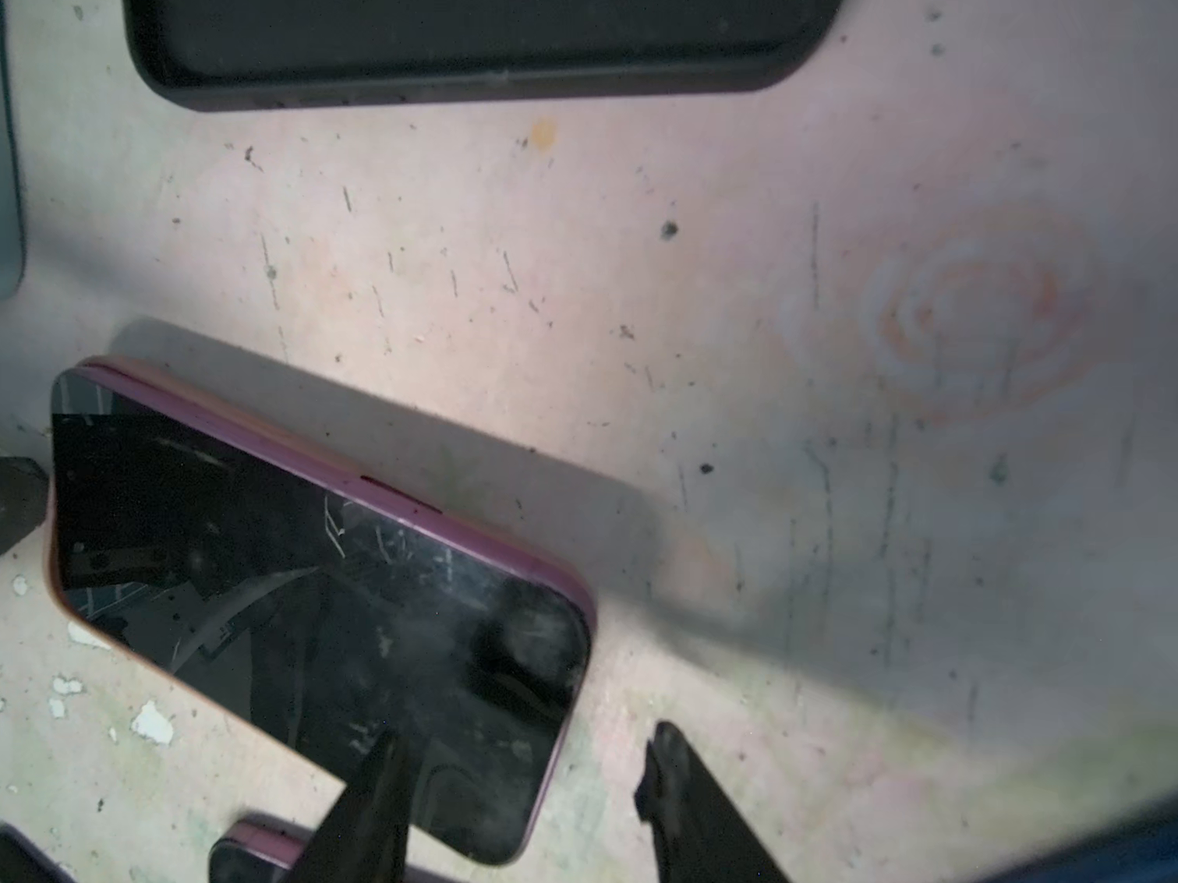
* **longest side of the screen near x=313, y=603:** 5.8 in.
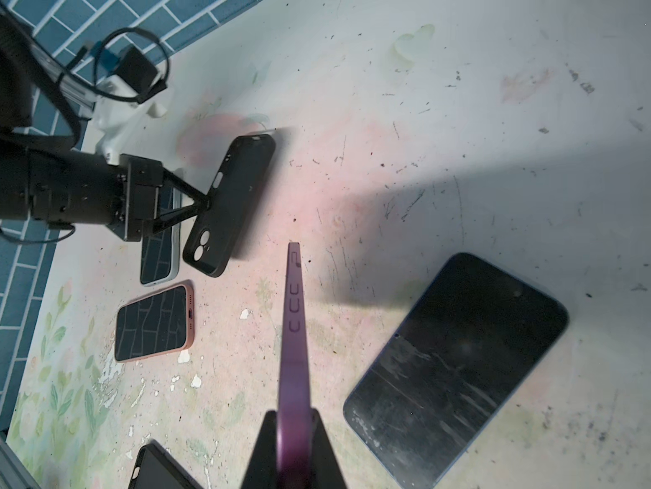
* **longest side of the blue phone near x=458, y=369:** 5.9 in.
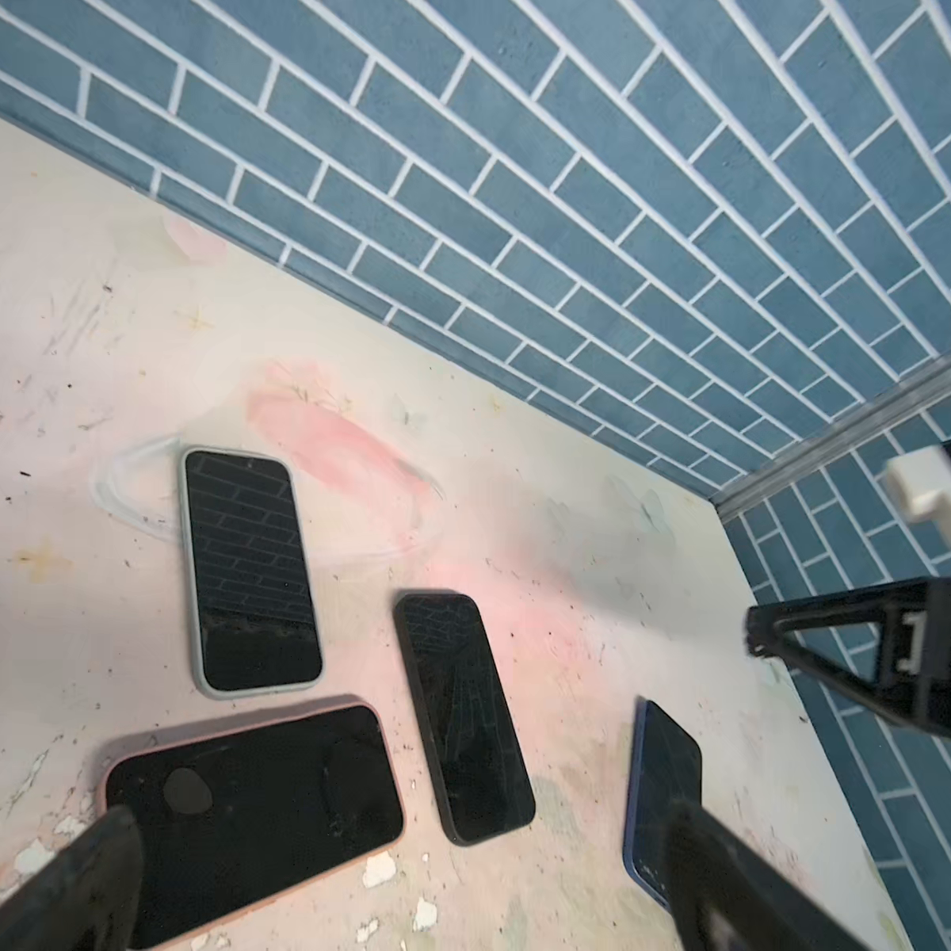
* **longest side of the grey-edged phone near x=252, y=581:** 5.8 in.
